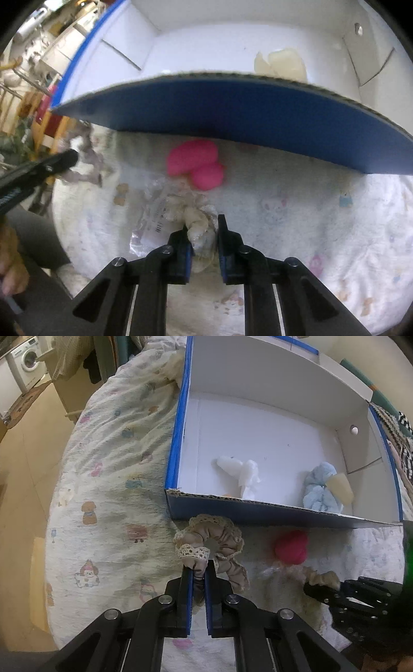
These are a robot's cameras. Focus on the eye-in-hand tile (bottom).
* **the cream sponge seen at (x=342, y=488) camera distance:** 180mm
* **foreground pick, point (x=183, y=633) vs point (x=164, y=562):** point (x=183, y=633)
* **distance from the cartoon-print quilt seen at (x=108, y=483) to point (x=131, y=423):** 111mm
